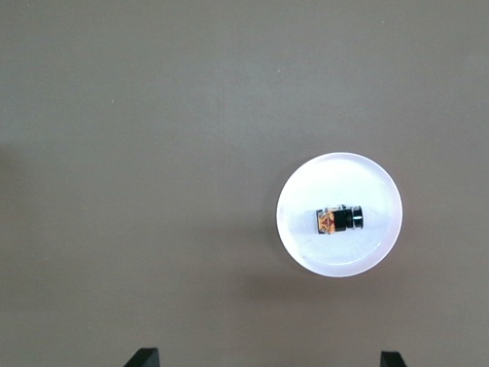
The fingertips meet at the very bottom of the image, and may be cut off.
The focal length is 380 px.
EE-frame vertical error the orange switch @ (x=338, y=221):
1.8 cm up.
the orange switch @ (x=338, y=221) ahead of fingertips along the tool axis:
38.4 cm.
the orange switch @ (x=338, y=221) left-right relation to gripper:
Right.
